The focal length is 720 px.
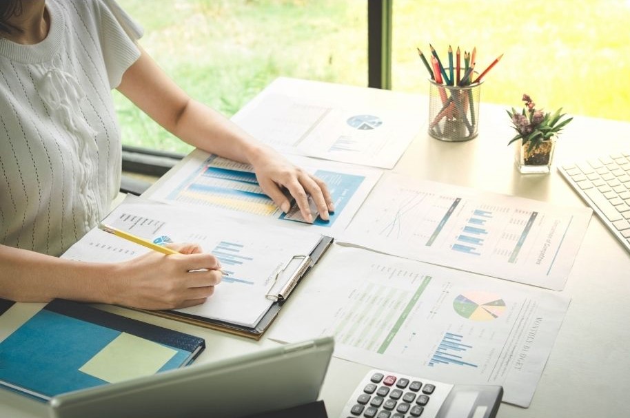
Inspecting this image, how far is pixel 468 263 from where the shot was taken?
118cm

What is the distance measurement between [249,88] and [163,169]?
0.92m

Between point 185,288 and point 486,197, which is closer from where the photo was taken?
point 185,288

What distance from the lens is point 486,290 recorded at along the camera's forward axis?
1118 millimetres

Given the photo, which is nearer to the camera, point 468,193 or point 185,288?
point 185,288

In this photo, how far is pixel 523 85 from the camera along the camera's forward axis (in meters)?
3.10

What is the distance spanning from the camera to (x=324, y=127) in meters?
1.65

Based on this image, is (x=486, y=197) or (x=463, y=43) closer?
(x=486, y=197)

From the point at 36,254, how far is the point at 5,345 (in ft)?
0.57

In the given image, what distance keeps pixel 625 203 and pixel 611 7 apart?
1.81m

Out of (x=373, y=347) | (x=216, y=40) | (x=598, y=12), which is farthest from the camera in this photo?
(x=216, y=40)

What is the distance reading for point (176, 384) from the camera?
2.42ft

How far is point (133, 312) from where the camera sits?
1.11 metres

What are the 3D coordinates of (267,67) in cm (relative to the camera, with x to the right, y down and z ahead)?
(-24, -73, 368)

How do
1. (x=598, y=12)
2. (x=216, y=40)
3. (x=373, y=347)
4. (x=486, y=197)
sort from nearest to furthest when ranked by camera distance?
(x=373, y=347) < (x=486, y=197) < (x=598, y=12) < (x=216, y=40)

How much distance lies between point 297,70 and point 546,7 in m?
1.30

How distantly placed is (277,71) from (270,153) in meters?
2.31

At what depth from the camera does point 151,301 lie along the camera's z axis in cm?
110

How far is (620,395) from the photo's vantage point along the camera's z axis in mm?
925

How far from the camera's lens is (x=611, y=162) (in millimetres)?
1422

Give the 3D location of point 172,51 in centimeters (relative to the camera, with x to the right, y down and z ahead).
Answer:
(-73, -81, 368)

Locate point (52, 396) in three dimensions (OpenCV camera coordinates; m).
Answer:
(-0.35, 0.25, 0.95)

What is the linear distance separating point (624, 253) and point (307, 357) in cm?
68
